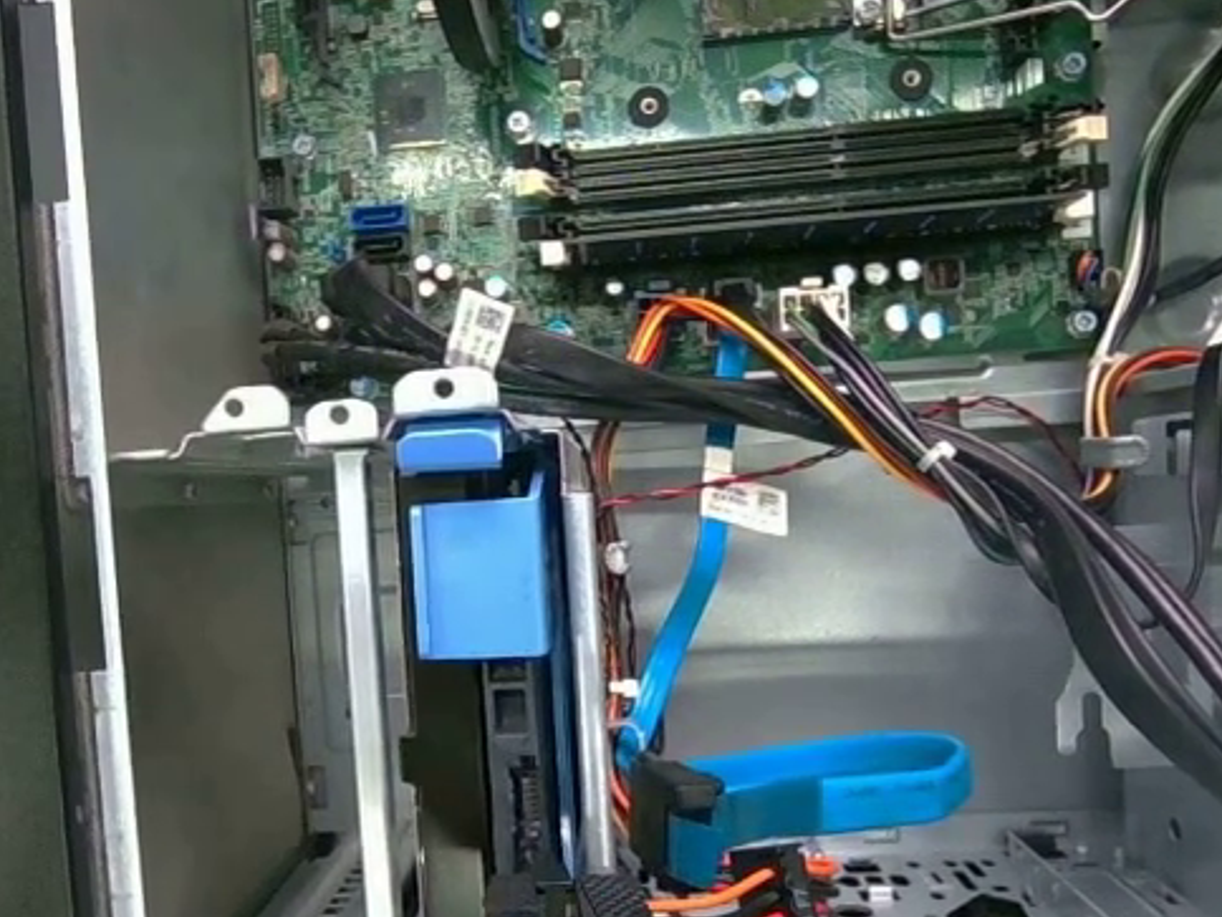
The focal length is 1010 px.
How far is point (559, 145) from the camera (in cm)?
29.5
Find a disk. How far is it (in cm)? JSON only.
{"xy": [478, 564], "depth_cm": 16.6}
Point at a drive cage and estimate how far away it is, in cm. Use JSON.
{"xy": [261, 423], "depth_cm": 16.8}
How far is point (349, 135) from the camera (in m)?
0.306
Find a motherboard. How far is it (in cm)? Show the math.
Position in the image: (753, 71)
Edge pixels: (261, 138), (1099, 138)
Apparent size = 1099 - 261 = 838 px
Actual size ≈ 23.8 cm
Depth = focal length × actual size / apparent size = 1010 × 23.8 / 838 = 28.7 cm
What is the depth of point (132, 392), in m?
0.212
